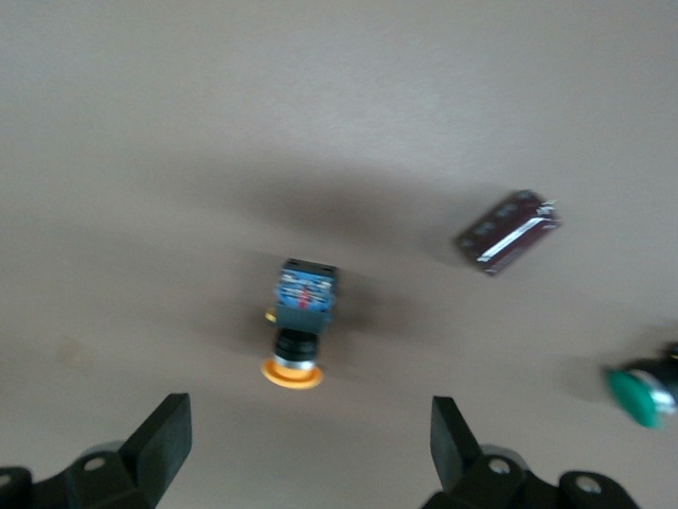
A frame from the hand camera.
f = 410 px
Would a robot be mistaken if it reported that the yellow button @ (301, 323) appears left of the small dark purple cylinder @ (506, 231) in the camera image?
No
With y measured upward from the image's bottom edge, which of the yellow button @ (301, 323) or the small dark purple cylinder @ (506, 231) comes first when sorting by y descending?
The small dark purple cylinder
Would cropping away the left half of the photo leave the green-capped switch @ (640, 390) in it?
Yes
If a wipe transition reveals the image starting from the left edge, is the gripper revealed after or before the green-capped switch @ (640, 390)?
Before
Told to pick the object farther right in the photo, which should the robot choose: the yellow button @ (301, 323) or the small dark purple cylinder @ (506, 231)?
The small dark purple cylinder
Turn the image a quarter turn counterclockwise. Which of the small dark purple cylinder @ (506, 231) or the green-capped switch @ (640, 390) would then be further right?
The green-capped switch
